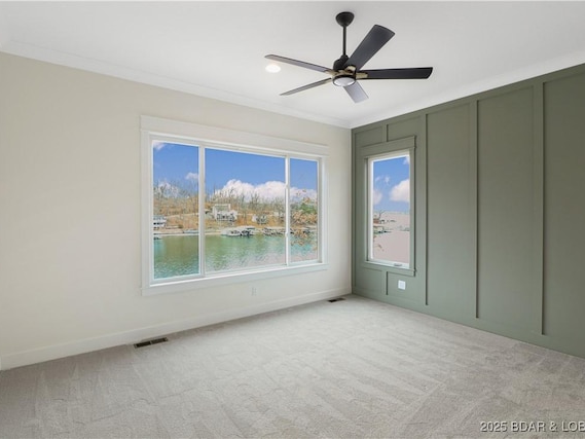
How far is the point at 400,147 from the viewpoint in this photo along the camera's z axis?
4.53 meters

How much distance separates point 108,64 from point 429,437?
158 inches

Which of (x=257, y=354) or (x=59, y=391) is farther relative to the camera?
(x=257, y=354)

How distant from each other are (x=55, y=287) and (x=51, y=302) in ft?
0.46

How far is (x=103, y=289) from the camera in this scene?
3.25m

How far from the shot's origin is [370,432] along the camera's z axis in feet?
6.58

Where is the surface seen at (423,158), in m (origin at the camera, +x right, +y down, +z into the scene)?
(1.72, -0.80, 4.27)

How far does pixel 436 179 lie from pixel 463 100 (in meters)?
0.96

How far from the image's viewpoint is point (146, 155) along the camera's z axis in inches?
137

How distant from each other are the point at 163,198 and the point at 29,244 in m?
1.25

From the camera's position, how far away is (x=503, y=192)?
3514mm

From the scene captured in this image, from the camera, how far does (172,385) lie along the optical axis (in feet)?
8.39

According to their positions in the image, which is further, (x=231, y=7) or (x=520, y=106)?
(x=520, y=106)

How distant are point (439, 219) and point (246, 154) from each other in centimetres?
263

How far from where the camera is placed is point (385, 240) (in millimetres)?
4941

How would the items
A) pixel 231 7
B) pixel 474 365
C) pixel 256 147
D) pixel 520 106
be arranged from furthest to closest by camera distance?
pixel 256 147 → pixel 520 106 → pixel 474 365 → pixel 231 7

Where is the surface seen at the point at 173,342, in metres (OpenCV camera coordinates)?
(-1.21, 1.26, 3.36)

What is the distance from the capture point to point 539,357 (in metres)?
3.00

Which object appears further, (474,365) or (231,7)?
(474,365)

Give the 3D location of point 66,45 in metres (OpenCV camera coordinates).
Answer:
(-1.95, -1.50, 2.86)

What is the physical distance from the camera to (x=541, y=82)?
3181mm

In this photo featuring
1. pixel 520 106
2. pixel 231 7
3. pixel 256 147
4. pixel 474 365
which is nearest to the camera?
pixel 231 7

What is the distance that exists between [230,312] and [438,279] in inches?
104
